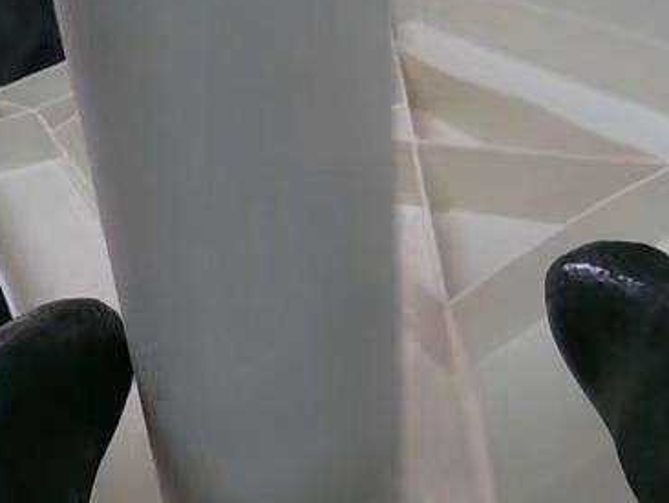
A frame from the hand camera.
I need to know which of pixel (158, 57) and pixel (335, 498) is farther from the camera. Answer in JSON.
Answer: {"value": "pixel (335, 498)"}
Tell me the distance between the camera and pixel (613, 288). (in millimeters) Answer in JSON.
Answer: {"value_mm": 91}
Please tell me the depth of pixel (134, 357) as seen from the camera. (in millimeters) Answer in JSON.
Answer: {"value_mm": 87}
camera to pixel (624, 434) distance pls
(in millimeters) Answer in JSON.
Answer: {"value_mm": 89}
